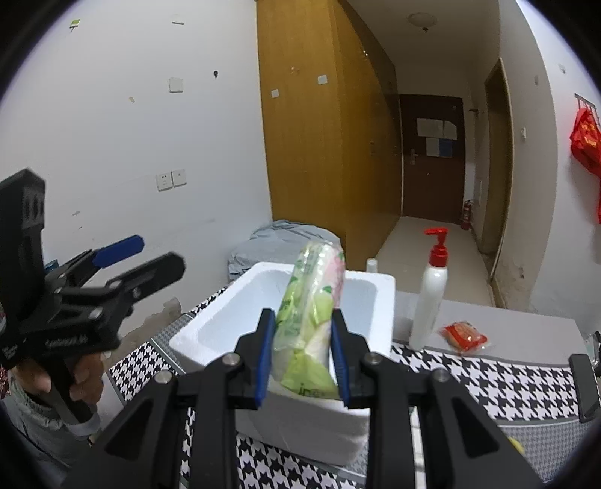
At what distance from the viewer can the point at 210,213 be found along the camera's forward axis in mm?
1244

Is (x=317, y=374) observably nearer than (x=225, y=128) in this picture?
Yes

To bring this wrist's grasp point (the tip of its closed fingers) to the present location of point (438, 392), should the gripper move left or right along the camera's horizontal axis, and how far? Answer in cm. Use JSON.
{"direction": "right", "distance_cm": 4.2}

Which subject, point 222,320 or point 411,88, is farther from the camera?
point 411,88

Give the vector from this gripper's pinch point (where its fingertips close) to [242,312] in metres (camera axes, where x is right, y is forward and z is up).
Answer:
(-0.067, 0.120, -0.028)

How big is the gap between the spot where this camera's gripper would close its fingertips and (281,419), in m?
0.093

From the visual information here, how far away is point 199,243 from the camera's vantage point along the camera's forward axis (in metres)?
1.213

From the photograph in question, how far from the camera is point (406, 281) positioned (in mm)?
1866

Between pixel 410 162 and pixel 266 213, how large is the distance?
2.752 meters

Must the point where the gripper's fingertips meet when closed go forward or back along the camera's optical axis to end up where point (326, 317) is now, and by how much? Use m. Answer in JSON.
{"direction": "back", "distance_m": 0.024}

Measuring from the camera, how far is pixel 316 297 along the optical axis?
0.110 meters

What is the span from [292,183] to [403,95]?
2.876 meters

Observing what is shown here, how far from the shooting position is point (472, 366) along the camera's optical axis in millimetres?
262

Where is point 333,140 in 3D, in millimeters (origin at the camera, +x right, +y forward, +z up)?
(194, 1241, 689)

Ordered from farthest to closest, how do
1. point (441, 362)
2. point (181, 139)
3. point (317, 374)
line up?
point (181, 139) → point (441, 362) → point (317, 374)

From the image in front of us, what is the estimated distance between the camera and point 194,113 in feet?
3.214

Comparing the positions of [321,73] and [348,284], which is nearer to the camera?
[348,284]

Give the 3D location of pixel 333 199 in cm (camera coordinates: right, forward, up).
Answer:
(20.3, 141.6, 35.3)

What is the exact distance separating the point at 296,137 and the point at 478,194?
267.4 cm

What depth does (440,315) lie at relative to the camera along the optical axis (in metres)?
0.389

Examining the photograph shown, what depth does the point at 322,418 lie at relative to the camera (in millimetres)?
124

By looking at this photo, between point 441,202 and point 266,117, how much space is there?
9.916ft

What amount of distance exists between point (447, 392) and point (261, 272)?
25.4 cm

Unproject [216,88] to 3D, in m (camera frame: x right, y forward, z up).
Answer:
(-0.502, 1.039, 0.994)

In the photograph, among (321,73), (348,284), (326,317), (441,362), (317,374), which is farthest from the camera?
(321,73)

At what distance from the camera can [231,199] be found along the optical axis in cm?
135.1

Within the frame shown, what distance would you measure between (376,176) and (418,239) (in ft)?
3.848
